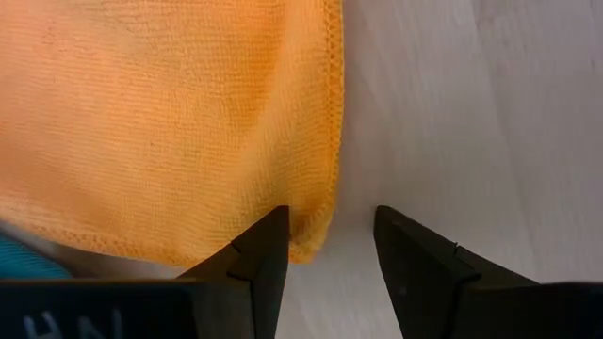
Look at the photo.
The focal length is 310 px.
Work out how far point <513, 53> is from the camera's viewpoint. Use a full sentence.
The z-distance from the camera to point <513, 53> is 9.1 cm.
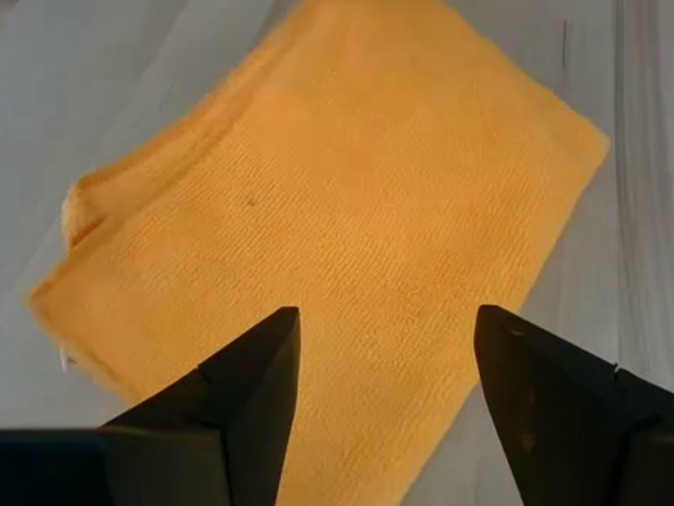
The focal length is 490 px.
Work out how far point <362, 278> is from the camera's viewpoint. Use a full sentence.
The z-distance from the camera to point <362, 278> is 19.3 cm.
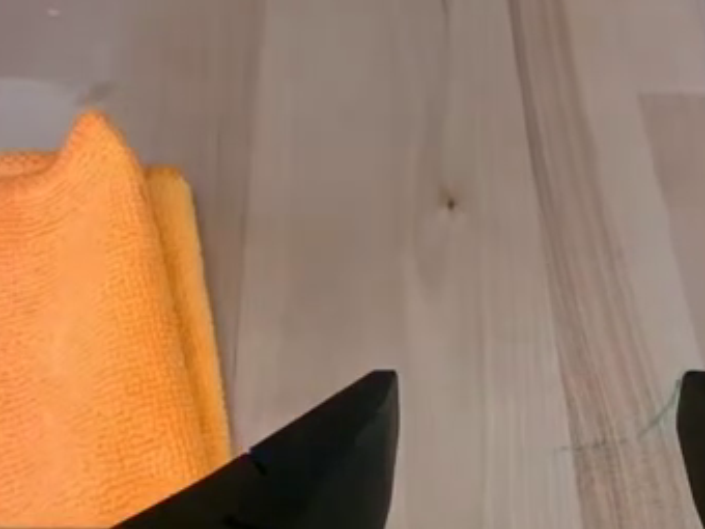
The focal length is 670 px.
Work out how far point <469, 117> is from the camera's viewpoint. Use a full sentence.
The z-distance from the camera to point <469, 117> is 24.3 cm.
